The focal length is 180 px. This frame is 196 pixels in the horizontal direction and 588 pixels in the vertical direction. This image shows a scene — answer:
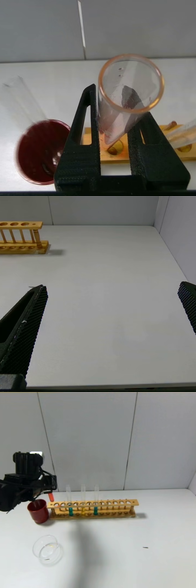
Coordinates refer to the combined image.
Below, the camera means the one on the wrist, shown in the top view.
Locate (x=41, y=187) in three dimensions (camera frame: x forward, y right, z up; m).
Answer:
(0.286, -0.093, -0.147)

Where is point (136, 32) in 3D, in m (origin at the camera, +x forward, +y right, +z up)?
(0.316, 0.069, 0.119)

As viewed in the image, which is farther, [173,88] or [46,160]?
[173,88]

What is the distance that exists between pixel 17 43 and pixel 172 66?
0.321 m

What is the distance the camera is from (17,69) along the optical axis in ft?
1.268

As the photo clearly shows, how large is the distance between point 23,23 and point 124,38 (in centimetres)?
18.1

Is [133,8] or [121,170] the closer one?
[133,8]

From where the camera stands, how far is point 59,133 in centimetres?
25.7

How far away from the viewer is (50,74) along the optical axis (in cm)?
37.8

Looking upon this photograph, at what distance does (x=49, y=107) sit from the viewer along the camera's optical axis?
34.6 cm

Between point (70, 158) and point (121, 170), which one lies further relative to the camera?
point (121, 170)

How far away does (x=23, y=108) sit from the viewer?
346mm

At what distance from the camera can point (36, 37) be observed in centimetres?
32.4

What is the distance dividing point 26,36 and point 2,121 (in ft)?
0.552

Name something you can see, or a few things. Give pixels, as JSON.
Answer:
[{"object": "clear rod", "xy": [17, 99]}, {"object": "tube", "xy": [126, 106]}]

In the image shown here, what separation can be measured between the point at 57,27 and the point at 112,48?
0.116 metres

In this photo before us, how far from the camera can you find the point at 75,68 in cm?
38.2

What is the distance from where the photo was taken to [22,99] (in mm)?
355
